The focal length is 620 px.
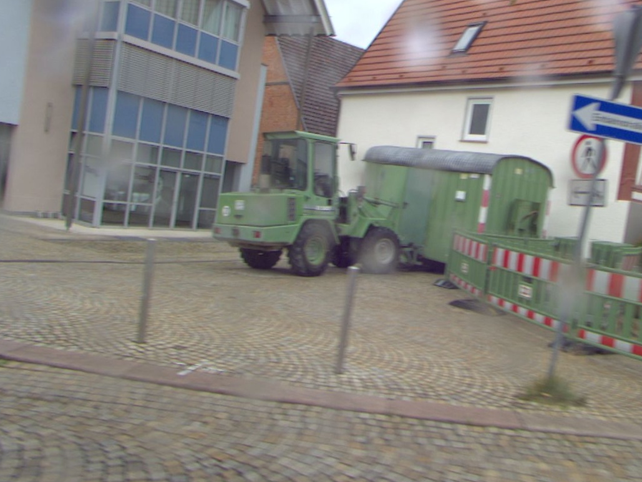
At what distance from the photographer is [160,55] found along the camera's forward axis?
21973mm

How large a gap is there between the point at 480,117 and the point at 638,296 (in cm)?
1185

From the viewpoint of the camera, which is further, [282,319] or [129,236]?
[129,236]

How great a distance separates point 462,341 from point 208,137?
61.7 feet

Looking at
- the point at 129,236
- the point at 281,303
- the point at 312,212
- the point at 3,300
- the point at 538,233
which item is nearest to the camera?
the point at 3,300

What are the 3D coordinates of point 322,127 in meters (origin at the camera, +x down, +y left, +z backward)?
(-6.61, -0.18, -37.39)

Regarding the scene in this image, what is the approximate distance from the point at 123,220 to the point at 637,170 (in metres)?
19.5

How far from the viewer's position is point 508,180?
41.0 feet

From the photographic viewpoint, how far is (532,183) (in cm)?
1296

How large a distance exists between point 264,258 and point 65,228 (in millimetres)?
10891

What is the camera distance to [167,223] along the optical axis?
88.0ft

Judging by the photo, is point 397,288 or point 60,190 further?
point 60,190

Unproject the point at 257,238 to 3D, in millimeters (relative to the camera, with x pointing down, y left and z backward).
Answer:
(-35, 1066, -10943)

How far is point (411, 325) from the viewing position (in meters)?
7.90

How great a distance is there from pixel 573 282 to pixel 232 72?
1985 centimetres

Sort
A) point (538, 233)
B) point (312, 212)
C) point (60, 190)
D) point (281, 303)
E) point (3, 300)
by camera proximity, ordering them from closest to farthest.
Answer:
point (3, 300)
point (281, 303)
point (312, 212)
point (538, 233)
point (60, 190)

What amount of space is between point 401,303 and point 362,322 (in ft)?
5.43

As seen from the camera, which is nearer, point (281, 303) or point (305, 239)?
point (281, 303)

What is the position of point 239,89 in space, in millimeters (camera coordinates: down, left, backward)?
(-6501, 3559, -28018)

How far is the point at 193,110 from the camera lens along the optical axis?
23603 mm

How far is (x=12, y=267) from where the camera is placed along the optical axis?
9905mm

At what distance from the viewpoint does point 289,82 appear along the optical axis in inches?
1515

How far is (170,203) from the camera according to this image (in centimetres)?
2826
